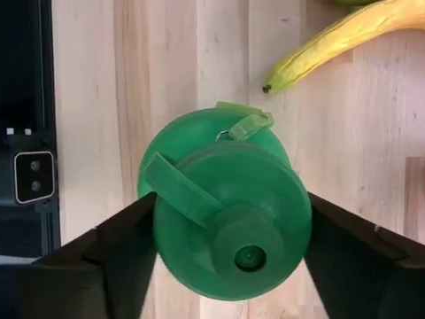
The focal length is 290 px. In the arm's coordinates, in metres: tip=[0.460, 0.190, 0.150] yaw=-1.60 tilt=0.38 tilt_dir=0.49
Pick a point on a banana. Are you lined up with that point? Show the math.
Banana: pixel (384, 31)
Spot straight below the gripper: (234, 207)
Gap right in the image ≈ 0.099 m
Gap up in the image ≈ 0.110 m
Image right, in the arm's axes = (cos(yaw), sin(yaw)) = (cos(-1.60), sin(-1.60)) = (-0.029, -1.000)
Image up, in the arm's axes = (-sin(yaw), cos(yaw)) = (1.000, -0.029)
Move = gap right × image right + gap up × image up = 0.099 × (-0.029, -1.000) + 0.110 × (1.000, -0.029) = (0.107, -0.102) m
New position = tip + move = (0.460, 0.190) + (0.107, -0.102) = (0.567, 0.088) m
Distance to move = √(0.107² + (-0.102)²) = 0.148 m
Lined up (within 0.02 m)? 0.148 ≥ 0.02, so no
